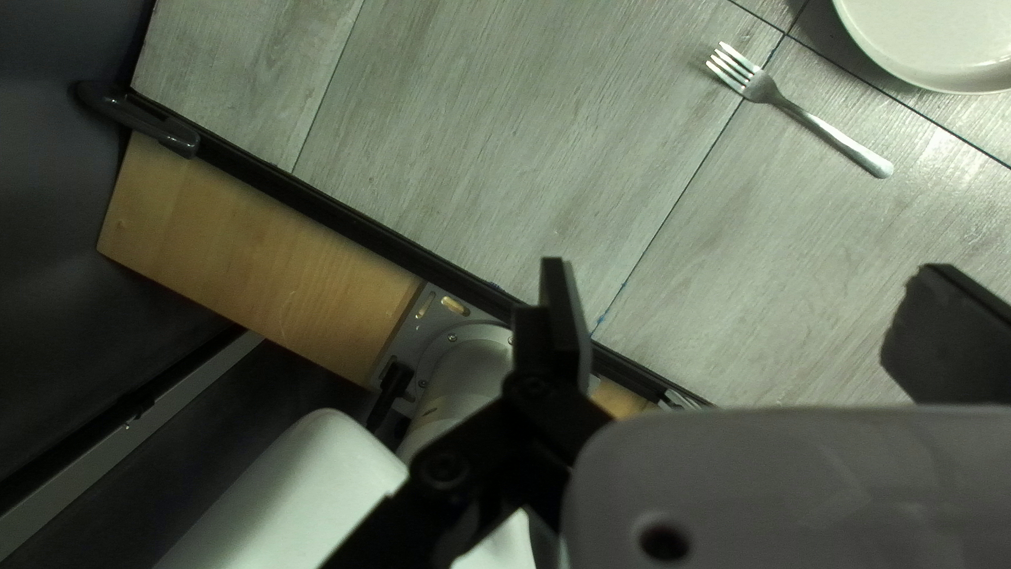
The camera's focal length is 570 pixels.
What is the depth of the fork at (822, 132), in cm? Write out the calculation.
Actual size ~ 17.7 cm
Edges: (713, 54), (886, 178)
Size in the image = sqrt((886 - 713)**2 + (178 - 54)**2) = 213 px
Distance = focal length * actual size / size in the image = 570 * 17.7 / 213 = 47.4 cm
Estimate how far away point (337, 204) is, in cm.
50.6
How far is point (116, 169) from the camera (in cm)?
51.9
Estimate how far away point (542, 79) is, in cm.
46.8
